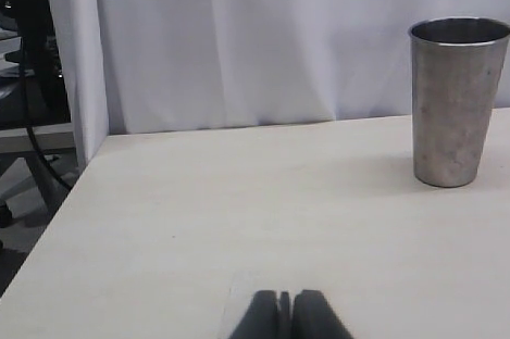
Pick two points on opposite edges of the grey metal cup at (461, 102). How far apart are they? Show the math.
Real size ≈ 15.7 cm
Endpoints: (461, 17), (461, 185)
Size in pixels = 185 − 17 = 168 px
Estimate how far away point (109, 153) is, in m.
0.66
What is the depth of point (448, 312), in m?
0.38
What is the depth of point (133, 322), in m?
0.40
